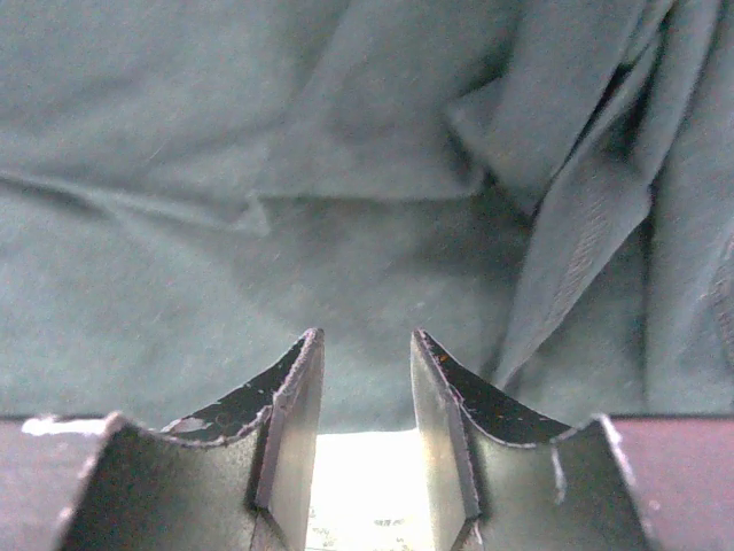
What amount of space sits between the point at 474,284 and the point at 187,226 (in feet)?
0.423

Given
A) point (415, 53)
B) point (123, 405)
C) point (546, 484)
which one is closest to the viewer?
point (546, 484)

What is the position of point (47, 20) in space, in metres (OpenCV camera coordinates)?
(-0.121, -0.097, 0.166)

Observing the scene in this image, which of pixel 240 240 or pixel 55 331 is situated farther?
pixel 55 331

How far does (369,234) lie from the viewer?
0.613 feet

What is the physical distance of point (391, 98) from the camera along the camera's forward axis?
0.157 metres

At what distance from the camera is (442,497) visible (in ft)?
0.286

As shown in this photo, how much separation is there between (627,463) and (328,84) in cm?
15.4

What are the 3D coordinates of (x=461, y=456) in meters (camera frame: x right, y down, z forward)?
(0.014, 0.027, 0.068)

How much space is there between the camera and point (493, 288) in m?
0.189

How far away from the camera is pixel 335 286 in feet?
0.665

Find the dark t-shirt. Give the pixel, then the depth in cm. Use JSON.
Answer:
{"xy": [231, 172], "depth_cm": 18.4}

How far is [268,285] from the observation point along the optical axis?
20.9 cm

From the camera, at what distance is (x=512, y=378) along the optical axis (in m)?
0.199

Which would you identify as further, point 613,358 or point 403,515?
point 403,515

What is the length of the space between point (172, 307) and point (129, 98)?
100 millimetres

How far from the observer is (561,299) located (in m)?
0.143

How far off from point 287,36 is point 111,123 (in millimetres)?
85
